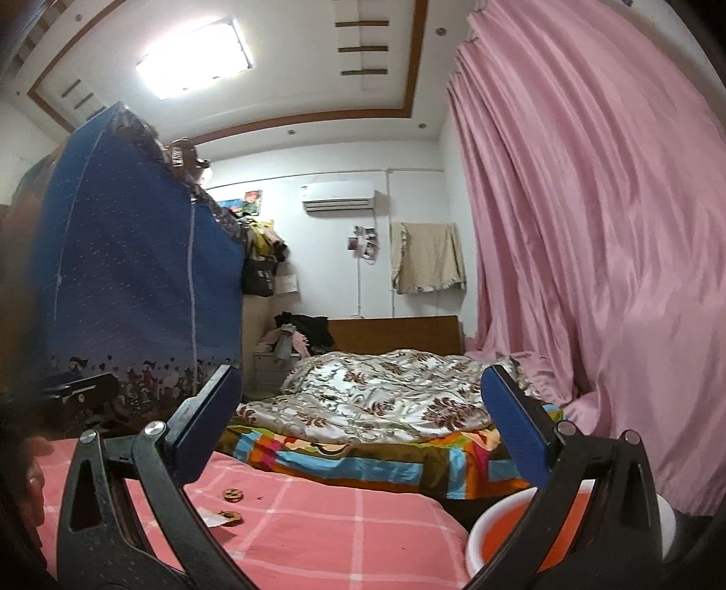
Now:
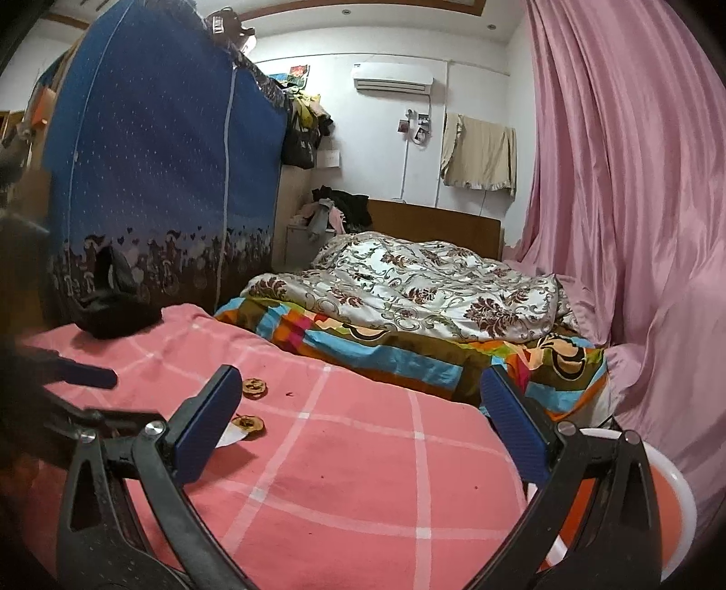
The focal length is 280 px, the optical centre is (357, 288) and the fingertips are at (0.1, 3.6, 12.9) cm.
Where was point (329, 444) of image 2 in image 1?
[289, 527]
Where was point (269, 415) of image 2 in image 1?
[245, 511]
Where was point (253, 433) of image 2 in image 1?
[233, 522]
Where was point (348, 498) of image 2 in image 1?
[300, 557]
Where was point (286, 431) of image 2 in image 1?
[257, 520]
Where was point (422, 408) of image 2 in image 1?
[365, 500]
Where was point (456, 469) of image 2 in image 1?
[387, 537]
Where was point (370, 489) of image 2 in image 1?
[317, 552]
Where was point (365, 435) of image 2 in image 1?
[316, 520]
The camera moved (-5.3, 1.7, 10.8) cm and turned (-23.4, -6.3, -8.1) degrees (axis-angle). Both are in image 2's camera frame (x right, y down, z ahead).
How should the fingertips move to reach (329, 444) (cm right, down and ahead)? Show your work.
Same point in image 1: (289, 527)
Lens distortion: too large to triangulate
Depth by eye: about 19.9 cm
Right of the camera: about -2.2 cm
Down from the camera: about 12.6 cm
Offset = (right, down, depth) - fingertips = (-2.2, 12.6, 19.9) - (0.1, 3.6, 12.9) = (-2.3, 9.0, 7.0) cm
Between the fingers? no
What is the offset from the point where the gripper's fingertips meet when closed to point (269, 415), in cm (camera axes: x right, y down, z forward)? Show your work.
Same point in image 1: (245, 511)
Lens distortion: too large to triangulate
Depth by eye: about 22.8 cm
Right of the camera: about -8.0 cm
Down from the camera: about 11.6 cm
Offset = (right, down, depth) - fingertips = (-8.0, 11.6, 22.8) - (0.1, 3.6, 12.9) = (-8.1, 8.0, 9.9) cm
Between the fingers? no
